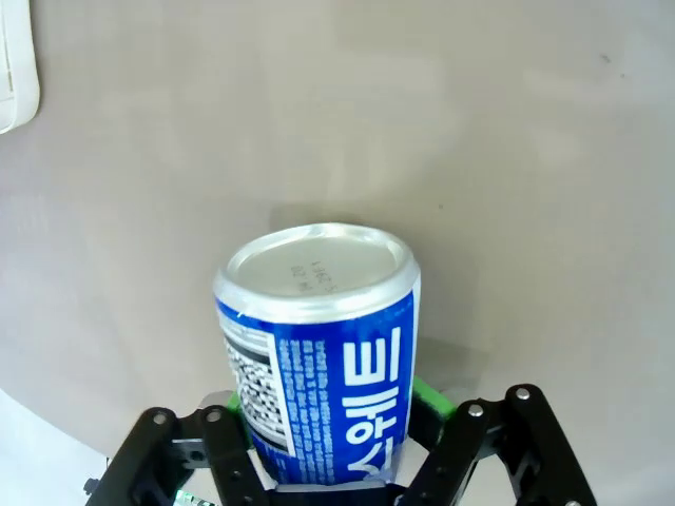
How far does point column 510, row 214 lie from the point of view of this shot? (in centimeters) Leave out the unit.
10.9
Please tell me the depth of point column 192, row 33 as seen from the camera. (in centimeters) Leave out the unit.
10.4
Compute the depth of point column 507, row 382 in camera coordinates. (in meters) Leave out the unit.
0.141
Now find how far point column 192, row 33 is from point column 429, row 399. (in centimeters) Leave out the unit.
14.1
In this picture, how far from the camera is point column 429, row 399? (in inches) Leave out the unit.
4.3
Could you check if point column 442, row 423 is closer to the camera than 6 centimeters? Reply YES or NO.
NO
